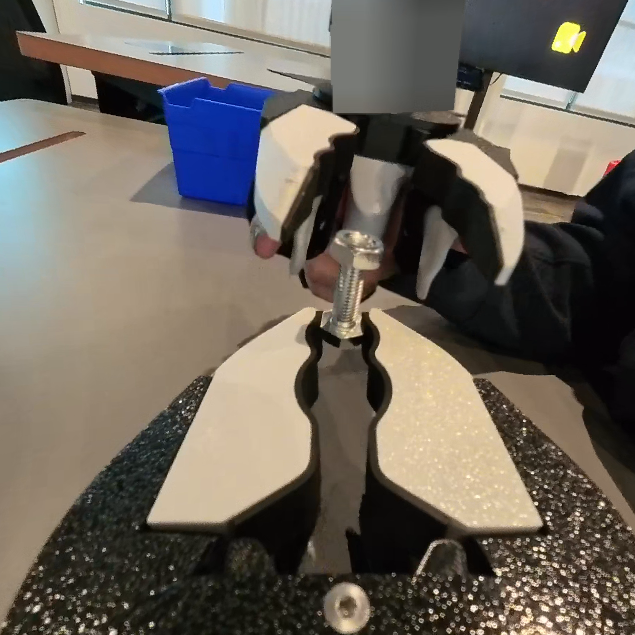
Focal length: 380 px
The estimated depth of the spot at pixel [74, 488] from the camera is 6.6 in.
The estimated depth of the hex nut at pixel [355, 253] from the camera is 4.0 in.
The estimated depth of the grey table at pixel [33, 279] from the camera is 11.5 in.
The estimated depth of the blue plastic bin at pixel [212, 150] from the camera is 16.9 in.
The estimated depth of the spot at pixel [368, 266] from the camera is 4.1 in.
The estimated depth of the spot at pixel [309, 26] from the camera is 139.2 in.
